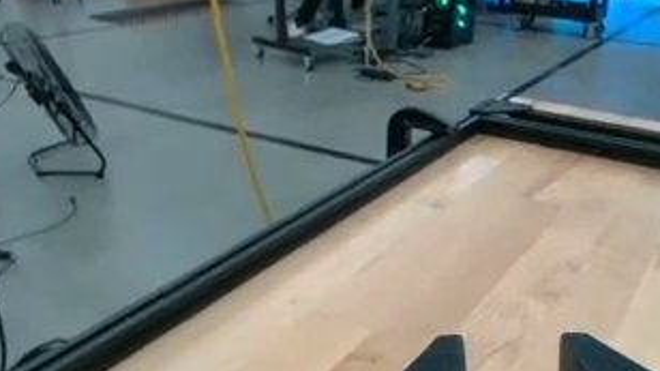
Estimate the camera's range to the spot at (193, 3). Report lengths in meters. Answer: 6.180 m
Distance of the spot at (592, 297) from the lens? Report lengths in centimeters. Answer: 47.6 cm
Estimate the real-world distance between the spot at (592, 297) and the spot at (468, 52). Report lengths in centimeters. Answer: 469.0 cm
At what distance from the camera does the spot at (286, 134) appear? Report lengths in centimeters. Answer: 344.9 cm
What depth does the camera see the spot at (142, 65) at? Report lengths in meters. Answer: 4.579 m
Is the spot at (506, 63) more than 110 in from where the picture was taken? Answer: Yes
